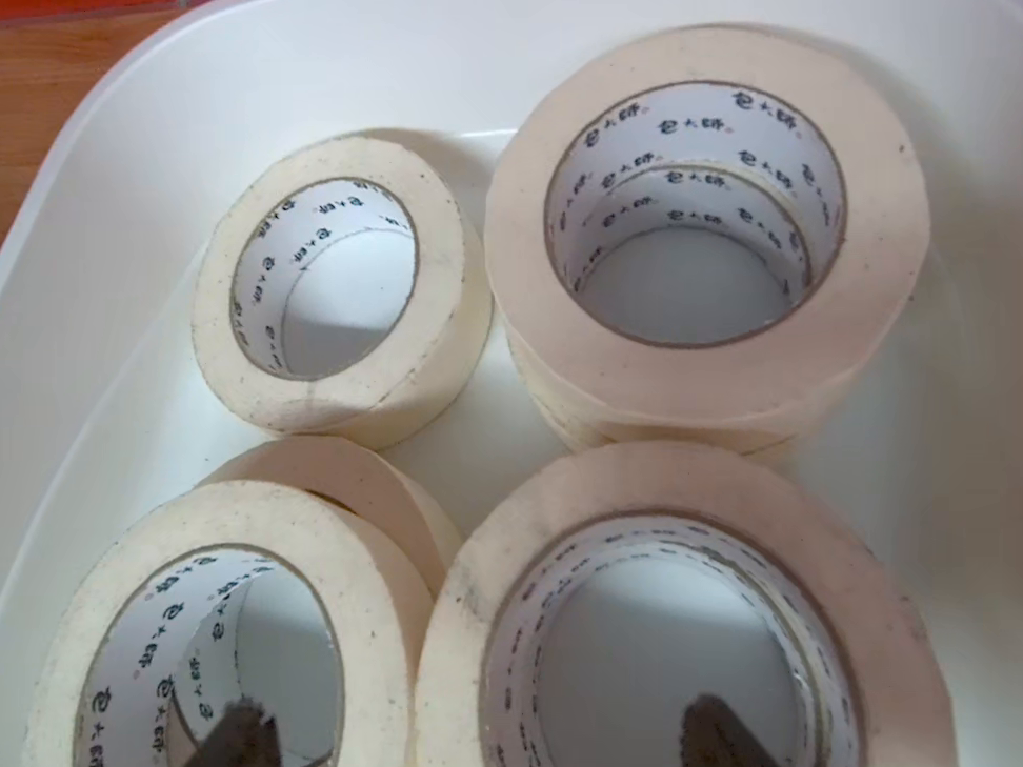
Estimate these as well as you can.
Query: If the wrist camera rolled 180 degrees about its lens axis, on which side of the roll at [350, 186] would the art tape at [716, 129] appear, right or left?
Result: left
Query: Measuring x from the photo's centre, increasing to the left, is the art tape at [716, 129]'s horizontal error positive or negative?
Result: negative
